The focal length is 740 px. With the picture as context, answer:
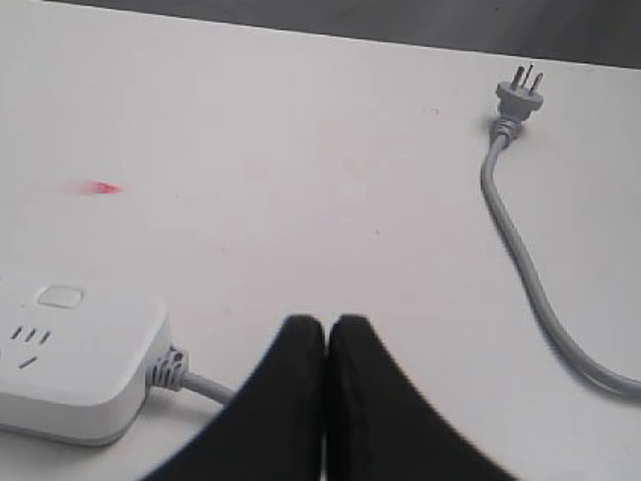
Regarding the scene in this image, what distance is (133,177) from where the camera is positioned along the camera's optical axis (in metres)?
0.474

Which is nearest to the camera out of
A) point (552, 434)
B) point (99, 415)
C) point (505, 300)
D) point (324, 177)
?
point (99, 415)

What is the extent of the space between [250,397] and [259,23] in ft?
3.942

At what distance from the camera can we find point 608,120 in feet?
1.898

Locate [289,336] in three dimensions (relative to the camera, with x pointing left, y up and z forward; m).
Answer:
(0.005, -0.014, 0.110)

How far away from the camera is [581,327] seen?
39.1 centimetres

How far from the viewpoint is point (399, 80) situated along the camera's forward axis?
0.614m

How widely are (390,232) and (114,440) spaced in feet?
0.663

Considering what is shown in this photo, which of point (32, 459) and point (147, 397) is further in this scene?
point (147, 397)

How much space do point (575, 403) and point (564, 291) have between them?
3.13 inches

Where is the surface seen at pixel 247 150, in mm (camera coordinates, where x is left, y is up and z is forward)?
(51, 62, 510)

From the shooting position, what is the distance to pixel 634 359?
0.376m

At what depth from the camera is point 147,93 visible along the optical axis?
56.8cm

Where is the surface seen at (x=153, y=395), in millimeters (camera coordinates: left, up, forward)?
(75, -69, 339)

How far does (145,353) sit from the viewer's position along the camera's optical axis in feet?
1.045

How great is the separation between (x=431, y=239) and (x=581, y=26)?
34.05 inches

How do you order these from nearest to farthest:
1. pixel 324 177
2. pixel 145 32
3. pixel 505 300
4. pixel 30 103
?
1. pixel 505 300
2. pixel 324 177
3. pixel 30 103
4. pixel 145 32

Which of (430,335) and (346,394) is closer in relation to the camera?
(346,394)

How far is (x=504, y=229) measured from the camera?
17.88 inches

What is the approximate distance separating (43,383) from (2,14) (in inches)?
19.35

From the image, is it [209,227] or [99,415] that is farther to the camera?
[209,227]

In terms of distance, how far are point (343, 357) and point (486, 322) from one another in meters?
0.301

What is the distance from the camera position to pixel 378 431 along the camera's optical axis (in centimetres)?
8.2
